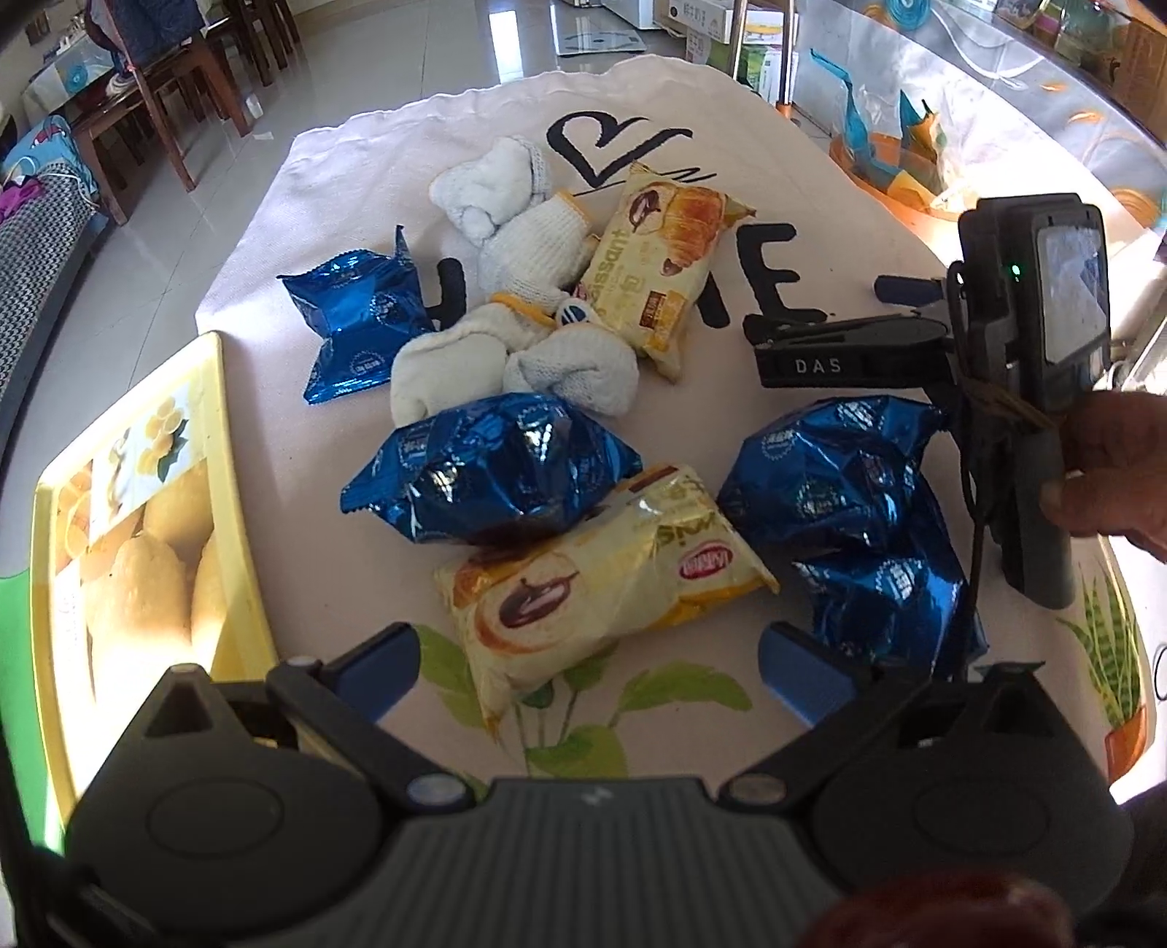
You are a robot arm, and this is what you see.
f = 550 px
In terms of depth, which comes first from the camera: the blue foil packet at (512, 469) or the yellow croissant packet at (646, 274)? -> The blue foil packet is closer.
Work out how far the blue foil snack bag at (824, 478) is from the blue foil packet at (512, 469). -> My estimate is 10.5 cm.
Which of the two, the blue foil snack bag at (824, 478) or the yellow lemon-print tray at (144, 574), is further from the camera? -> The yellow lemon-print tray is further away.
Sanity check: how long is the blue foil packet at (512, 469) really? -> About 10.1 cm.
